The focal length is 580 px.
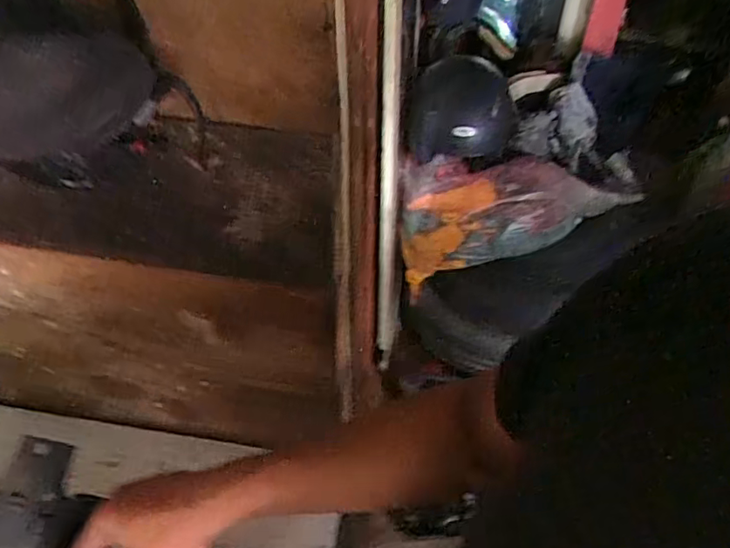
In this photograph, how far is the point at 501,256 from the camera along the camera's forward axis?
1.451m

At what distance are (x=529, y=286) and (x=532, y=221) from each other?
231mm

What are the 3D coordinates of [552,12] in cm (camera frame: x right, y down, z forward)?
(57.3, -79.9, 178.1)

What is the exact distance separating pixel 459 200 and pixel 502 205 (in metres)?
0.102

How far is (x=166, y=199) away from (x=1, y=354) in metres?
0.431

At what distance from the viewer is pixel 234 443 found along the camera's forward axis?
866 mm

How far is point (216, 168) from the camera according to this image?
20.29 inches

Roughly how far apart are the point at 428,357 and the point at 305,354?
38.82 inches

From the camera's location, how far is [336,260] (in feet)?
2.037

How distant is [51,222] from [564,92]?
122.6 centimetres

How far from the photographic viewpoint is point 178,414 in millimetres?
840

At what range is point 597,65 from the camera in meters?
1.484

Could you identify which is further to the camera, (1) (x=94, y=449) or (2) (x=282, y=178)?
(1) (x=94, y=449)

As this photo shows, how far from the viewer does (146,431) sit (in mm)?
871

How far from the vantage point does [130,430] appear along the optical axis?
34.24 inches

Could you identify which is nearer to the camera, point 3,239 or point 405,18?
point 3,239

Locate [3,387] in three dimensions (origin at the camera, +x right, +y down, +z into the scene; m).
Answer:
(-0.521, 0.163, 0.840)

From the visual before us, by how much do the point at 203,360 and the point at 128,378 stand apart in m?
0.136

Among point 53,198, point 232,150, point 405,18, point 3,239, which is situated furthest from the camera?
point 405,18

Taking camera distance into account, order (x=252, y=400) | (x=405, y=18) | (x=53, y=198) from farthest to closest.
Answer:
(x=405, y=18)
(x=252, y=400)
(x=53, y=198)

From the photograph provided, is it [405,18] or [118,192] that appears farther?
[405,18]

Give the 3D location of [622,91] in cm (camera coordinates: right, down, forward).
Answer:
(68.0, -48.3, 153.9)

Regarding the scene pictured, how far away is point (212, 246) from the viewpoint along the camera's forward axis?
59.6 cm
